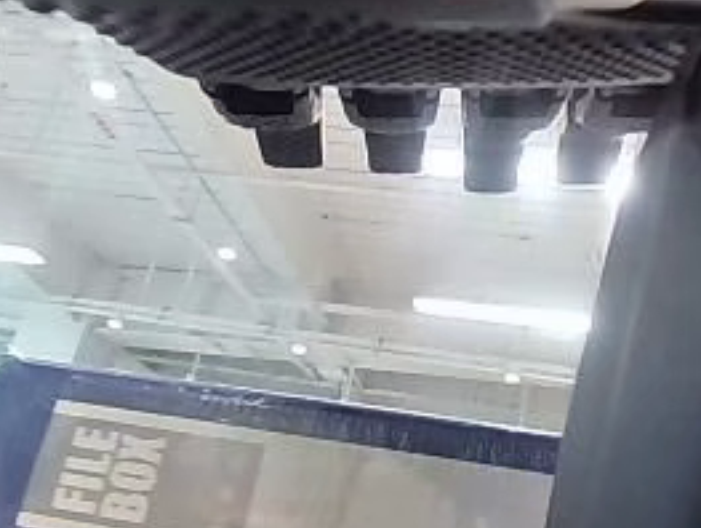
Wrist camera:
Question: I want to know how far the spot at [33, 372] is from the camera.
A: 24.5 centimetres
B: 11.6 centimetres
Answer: A

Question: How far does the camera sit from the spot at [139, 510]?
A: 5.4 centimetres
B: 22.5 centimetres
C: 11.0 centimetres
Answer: B

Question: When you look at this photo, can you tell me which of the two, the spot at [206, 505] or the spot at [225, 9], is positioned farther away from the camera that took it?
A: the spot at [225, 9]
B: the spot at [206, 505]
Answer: B

